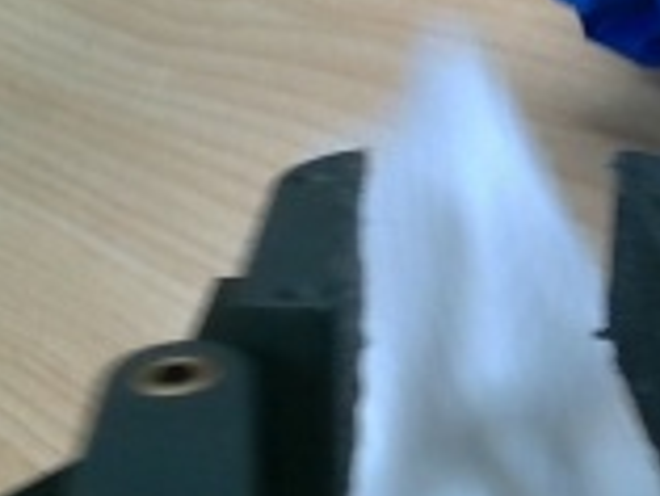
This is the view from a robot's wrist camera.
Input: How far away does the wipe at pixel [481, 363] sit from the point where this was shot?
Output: 16 centimeters
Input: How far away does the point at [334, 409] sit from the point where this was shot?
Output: 8 centimeters
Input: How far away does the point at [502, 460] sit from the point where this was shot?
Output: 15 centimeters
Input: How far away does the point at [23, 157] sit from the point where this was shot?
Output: 24 centimeters
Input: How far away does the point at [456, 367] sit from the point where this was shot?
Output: 16 centimeters
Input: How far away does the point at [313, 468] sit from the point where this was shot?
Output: 8 centimeters
